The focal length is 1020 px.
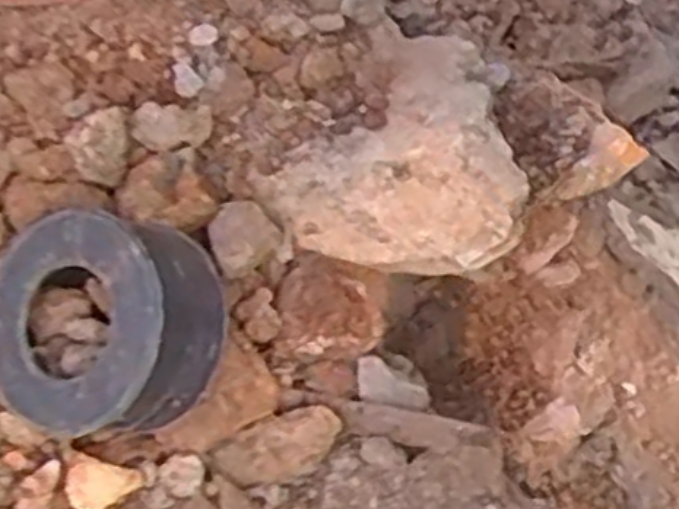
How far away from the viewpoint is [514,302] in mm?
618

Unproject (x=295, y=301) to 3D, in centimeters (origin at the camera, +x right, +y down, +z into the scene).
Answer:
(-1.9, 2.0, 44.4)

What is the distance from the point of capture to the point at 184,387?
0.388m

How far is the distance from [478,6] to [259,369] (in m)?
0.339

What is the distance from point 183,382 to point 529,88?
263mm

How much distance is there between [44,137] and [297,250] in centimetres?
11.7

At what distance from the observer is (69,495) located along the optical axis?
0.391 meters

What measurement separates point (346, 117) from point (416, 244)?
6.4cm

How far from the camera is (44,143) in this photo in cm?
43.3

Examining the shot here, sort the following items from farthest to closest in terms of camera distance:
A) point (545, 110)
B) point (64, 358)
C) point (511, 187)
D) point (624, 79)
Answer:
point (624, 79) → point (545, 110) → point (511, 187) → point (64, 358)

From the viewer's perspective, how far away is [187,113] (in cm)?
43.8

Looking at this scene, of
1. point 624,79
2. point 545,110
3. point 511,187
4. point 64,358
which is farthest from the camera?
point 624,79

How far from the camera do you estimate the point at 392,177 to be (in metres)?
0.441

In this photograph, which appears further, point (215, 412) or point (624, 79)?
point (624, 79)

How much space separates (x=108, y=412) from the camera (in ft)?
1.201

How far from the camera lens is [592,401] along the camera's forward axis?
0.677m

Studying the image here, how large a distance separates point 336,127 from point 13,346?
0.531 feet

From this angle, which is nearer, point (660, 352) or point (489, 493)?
point (489, 493)

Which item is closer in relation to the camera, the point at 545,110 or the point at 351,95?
the point at 351,95

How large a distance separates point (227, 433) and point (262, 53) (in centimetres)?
17.1

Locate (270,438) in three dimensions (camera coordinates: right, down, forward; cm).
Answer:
(-2.8, 7.4, 41.5)

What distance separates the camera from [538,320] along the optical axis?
0.628 meters

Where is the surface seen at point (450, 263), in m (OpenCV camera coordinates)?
(0.049, 0.004, 0.451)
